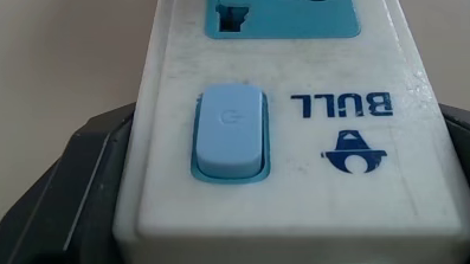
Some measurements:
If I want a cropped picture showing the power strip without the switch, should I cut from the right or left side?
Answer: Left.
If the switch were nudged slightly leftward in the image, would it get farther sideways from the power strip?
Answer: Yes.
